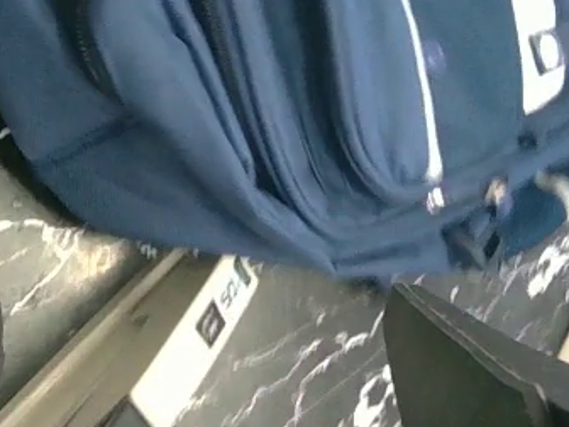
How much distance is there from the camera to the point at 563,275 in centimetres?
57.2

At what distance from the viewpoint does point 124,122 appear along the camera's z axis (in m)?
0.230

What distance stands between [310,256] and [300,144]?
0.045 metres

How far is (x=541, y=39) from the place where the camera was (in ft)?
1.309

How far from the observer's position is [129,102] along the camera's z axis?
215mm

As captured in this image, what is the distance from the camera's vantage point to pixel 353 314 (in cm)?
40.5

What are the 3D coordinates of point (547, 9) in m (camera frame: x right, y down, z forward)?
(0.140, -0.110, 0.410)

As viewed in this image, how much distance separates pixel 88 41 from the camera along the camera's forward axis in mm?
207

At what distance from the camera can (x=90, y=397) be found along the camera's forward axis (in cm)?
25.4

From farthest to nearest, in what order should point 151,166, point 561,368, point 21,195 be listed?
point 21,195 > point 151,166 > point 561,368

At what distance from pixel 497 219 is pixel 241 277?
0.165m

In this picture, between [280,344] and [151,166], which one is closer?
[151,166]

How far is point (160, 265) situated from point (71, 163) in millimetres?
72

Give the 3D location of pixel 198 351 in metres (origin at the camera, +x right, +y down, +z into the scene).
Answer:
(-0.033, 0.052, 0.277)

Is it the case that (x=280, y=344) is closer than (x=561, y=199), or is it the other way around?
(x=280, y=344)

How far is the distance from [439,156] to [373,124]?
49mm

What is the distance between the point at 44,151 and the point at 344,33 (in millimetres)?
107

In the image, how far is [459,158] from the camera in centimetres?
32.0

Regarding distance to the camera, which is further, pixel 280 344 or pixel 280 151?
pixel 280 344

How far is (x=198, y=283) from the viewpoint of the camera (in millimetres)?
287

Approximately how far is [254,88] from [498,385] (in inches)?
6.36

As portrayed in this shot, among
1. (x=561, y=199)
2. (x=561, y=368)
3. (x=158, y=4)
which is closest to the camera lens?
(x=561, y=368)

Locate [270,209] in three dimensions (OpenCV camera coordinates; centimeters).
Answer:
(-0.6, -0.1, 25.1)
